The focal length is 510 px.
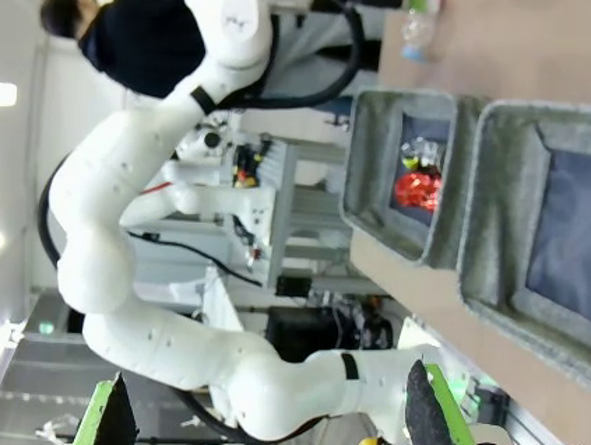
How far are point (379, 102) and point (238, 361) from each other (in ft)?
1.594

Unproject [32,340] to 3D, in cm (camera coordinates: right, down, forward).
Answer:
(-260.8, 117.0, 456.6)

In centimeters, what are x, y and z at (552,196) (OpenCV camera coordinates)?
(27.7, -3.0, 50.5)

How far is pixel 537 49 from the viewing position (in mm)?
541

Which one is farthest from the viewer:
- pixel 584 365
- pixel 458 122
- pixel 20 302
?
pixel 20 302

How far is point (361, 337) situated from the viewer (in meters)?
2.777

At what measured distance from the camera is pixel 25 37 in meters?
4.563

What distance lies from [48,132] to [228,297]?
4.291m

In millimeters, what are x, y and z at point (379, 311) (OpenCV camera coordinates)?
(464, 480, 2766)

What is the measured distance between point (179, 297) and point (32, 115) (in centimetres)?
378.1

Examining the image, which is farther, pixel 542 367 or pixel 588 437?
pixel 542 367

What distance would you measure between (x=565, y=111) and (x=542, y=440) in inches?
18.77

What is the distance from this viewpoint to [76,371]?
171.79 inches

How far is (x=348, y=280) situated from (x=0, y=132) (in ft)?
11.631

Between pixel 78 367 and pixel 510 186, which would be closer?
pixel 510 186

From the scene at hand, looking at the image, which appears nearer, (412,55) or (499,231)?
(499,231)

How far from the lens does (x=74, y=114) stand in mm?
5514

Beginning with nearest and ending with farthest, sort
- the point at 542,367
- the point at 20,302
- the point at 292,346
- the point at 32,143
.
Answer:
the point at 542,367 < the point at 292,346 < the point at 20,302 < the point at 32,143

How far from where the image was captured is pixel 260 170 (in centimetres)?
222.7

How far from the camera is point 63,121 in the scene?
550.4cm

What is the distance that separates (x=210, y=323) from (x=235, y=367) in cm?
178.2

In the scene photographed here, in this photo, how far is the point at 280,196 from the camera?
1974 mm

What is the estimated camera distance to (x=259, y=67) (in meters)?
0.754
